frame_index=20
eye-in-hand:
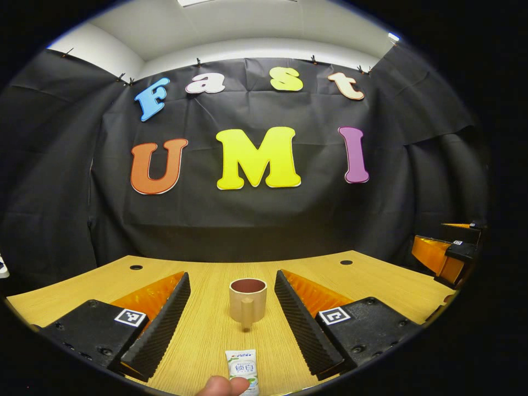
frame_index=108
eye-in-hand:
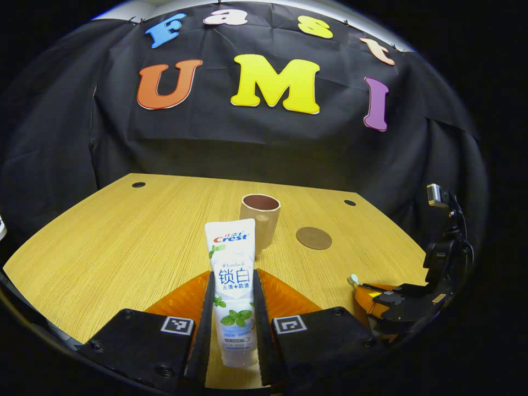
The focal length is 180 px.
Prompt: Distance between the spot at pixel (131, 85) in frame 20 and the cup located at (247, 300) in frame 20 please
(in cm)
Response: 131.1 cm

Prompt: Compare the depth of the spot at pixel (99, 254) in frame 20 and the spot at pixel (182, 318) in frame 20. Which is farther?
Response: the spot at pixel (99, 254) in frame 20

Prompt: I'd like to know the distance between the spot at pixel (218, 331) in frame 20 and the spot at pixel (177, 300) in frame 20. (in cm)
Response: 23.8 cm

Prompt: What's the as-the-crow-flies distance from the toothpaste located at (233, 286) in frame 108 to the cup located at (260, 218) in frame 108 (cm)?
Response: 15.2 cm

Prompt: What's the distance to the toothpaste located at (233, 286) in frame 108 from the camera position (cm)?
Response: 11.8 cm

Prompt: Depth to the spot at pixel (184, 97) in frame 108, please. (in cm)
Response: 52.8 cm

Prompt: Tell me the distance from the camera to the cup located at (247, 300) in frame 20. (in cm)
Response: 24.1 cm

